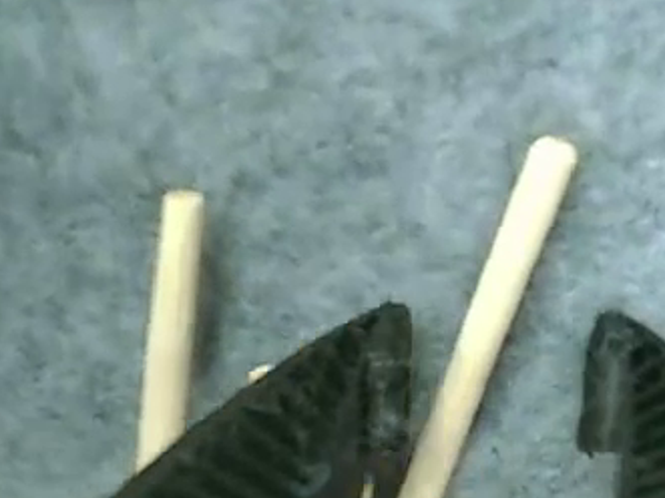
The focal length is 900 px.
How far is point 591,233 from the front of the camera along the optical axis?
0.367 ft

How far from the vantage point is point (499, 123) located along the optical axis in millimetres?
108

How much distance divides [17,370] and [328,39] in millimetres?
67

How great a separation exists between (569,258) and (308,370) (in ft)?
0.117

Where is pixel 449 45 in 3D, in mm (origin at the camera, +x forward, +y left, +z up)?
(106, -14, 24)

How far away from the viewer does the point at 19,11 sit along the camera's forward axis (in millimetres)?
116

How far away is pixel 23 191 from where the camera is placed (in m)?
0.126

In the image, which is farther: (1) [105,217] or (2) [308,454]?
(1) [105,217]

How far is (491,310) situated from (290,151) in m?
0.033

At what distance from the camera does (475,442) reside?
12.9cm

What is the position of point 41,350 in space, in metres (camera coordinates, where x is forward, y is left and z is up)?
(0.136, 0.040, -0.014)

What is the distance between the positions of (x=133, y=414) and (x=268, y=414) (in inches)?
1.60

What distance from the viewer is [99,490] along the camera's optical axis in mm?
145

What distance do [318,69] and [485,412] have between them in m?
0.053

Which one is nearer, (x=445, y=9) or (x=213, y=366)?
(x=445, y=9)

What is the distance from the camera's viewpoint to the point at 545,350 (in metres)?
0.121

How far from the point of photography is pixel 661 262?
0.367 ft

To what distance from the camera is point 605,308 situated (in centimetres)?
11.6

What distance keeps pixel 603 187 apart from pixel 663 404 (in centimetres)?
2.7

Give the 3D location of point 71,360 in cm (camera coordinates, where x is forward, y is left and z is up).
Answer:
(13.6, 3.6, -1.5)
